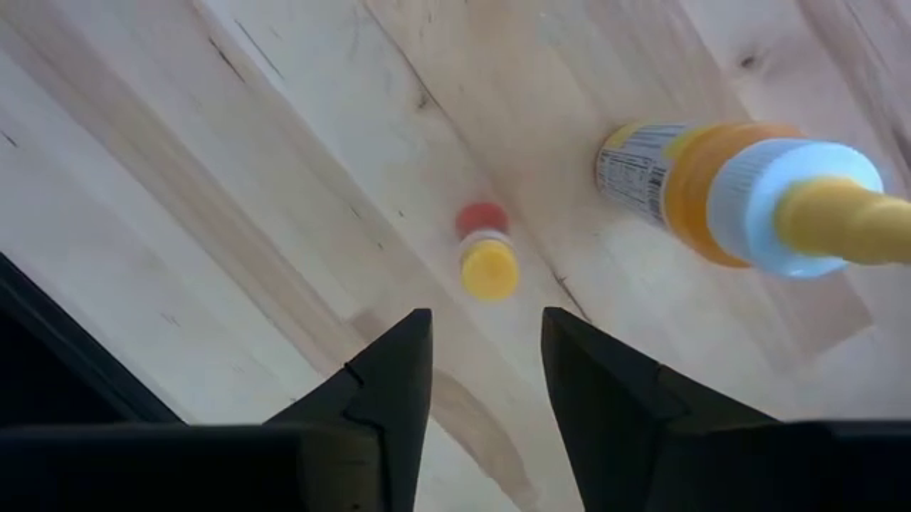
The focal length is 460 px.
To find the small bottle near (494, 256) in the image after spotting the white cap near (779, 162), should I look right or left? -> left
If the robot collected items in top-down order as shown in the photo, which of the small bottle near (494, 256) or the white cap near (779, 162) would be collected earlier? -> the white cap
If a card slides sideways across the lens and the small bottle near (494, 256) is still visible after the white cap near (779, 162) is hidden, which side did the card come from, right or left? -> right
